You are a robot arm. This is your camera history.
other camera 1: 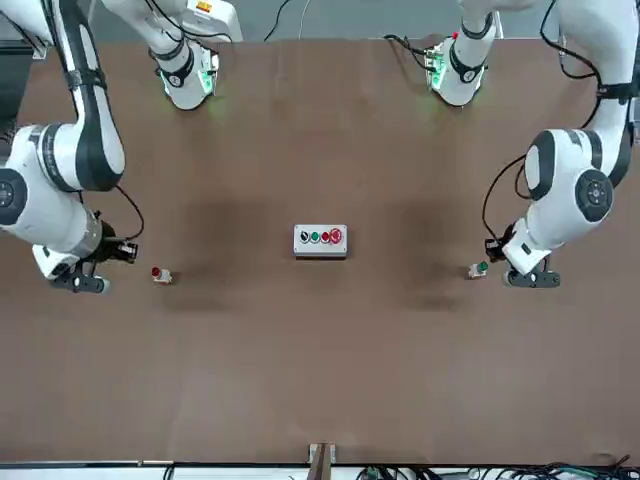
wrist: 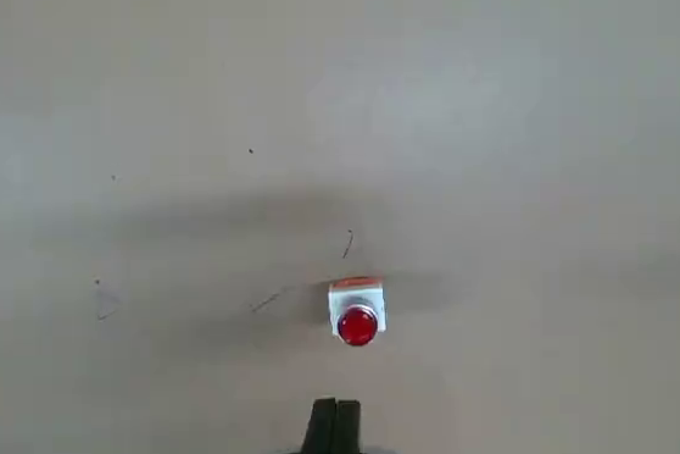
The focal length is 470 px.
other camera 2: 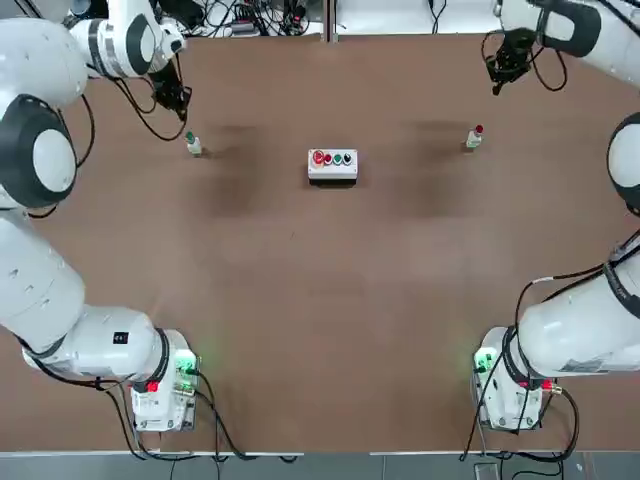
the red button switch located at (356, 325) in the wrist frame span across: 2.4 cm
